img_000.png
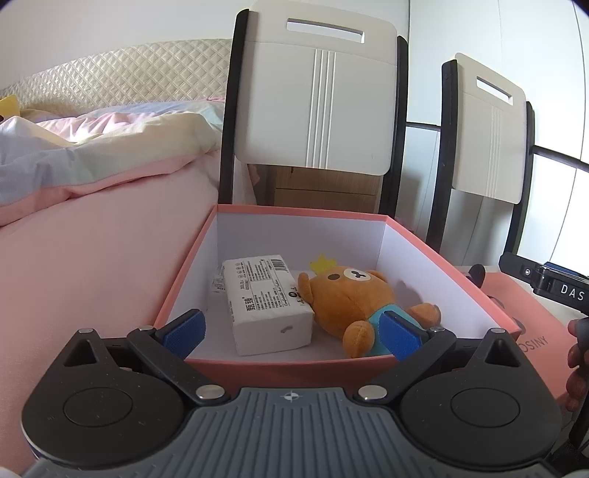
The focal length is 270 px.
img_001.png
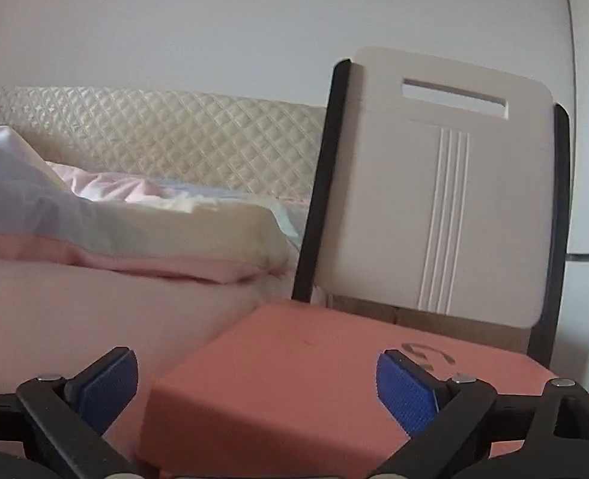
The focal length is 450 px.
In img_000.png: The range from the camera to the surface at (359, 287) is 29.2 cm.
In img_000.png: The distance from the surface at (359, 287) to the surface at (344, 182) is 71.7 cm.
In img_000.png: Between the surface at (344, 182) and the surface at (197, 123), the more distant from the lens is the surface at (344, 182).
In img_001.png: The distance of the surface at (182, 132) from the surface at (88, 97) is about 40.8 cm.
